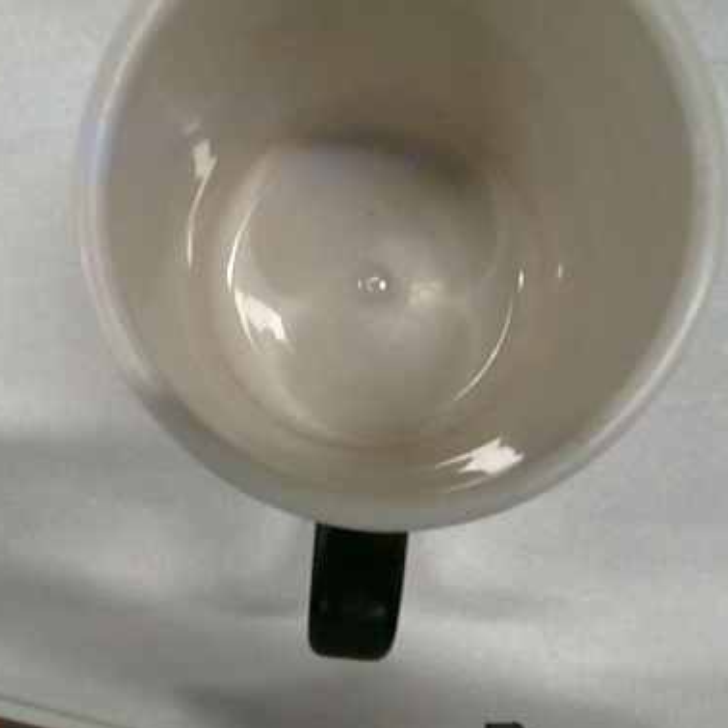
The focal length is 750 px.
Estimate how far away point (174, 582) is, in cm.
19.4
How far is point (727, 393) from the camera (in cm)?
18.8
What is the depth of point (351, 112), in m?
0.184
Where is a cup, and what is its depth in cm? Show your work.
Pixel: (399, 239)
Edges: (104, 329), (688, 329)
Size in the image = 688 - 104 = 584 px
True size: about 14.5 cm
Depth = focal length * true size / size in the image = 750 * 14.5 / 584 = 18.6 cm
